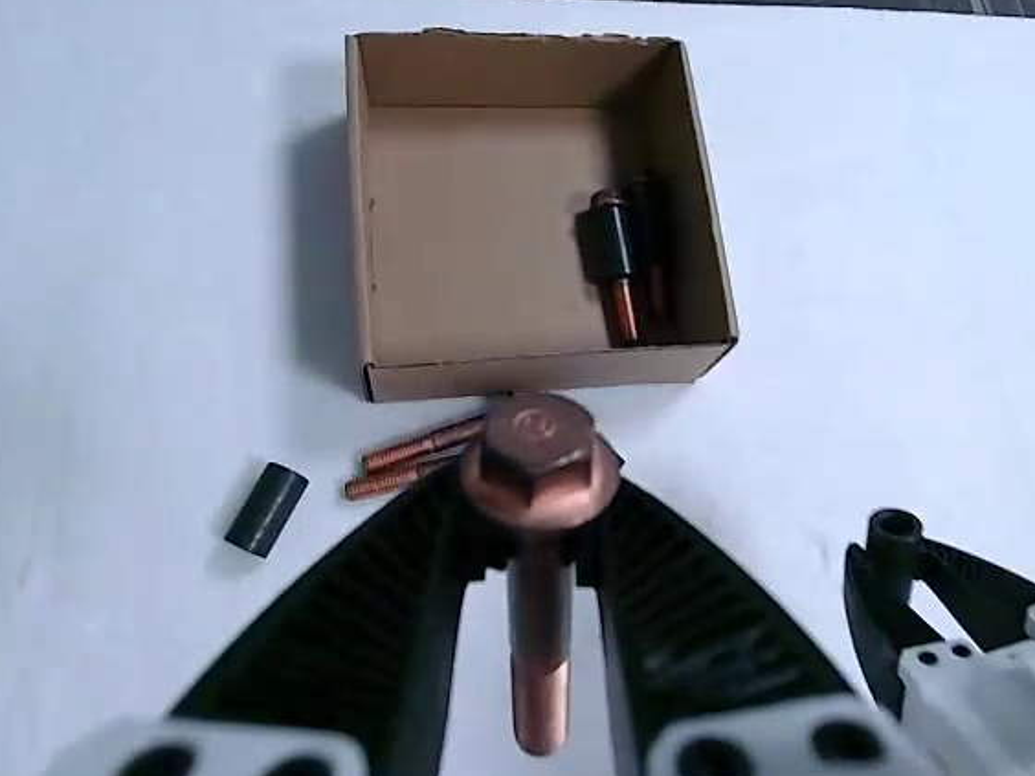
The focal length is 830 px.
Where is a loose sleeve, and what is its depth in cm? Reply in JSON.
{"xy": [268, 510], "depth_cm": 32.4}
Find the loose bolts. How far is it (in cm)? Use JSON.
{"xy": [402, 454], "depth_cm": 35.3}
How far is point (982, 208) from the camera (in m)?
0.459
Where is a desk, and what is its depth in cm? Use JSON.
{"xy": [942, 288], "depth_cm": 43.5}
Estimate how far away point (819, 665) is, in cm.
8.8
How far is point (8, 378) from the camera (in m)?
0.343
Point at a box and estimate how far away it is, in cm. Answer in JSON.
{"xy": [540, 197], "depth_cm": 41.2}
